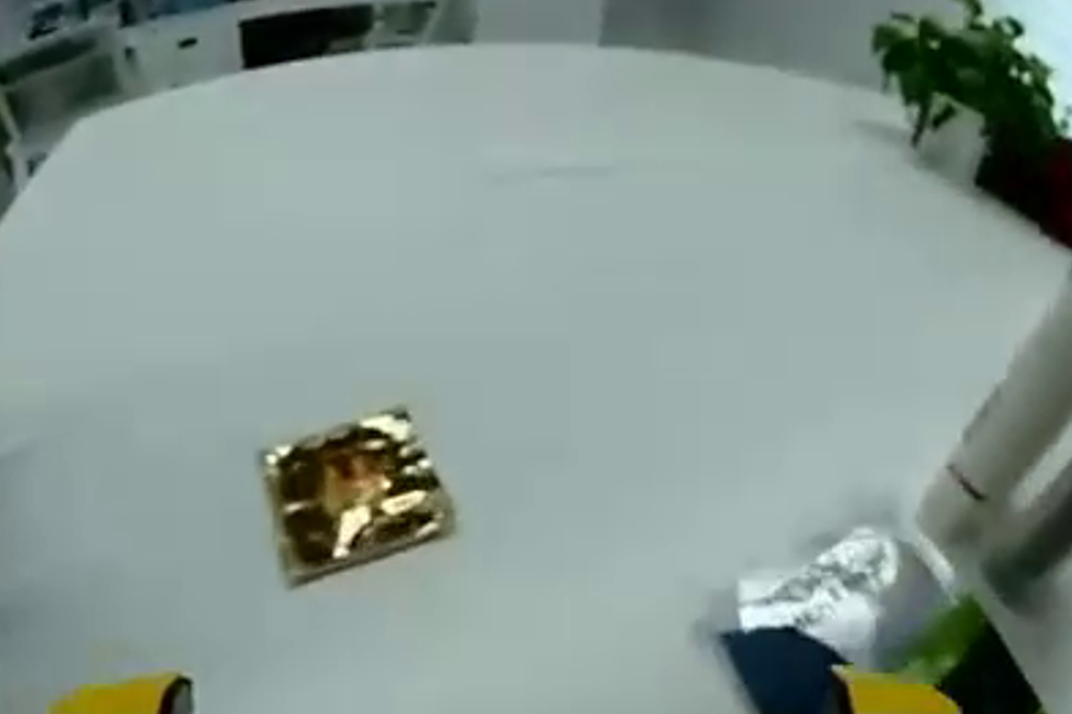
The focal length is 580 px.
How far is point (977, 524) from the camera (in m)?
0.186
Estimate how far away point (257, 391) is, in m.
0.247
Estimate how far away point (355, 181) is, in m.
0.408
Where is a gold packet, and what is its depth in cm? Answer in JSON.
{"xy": [358, 497], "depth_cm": 21.0}
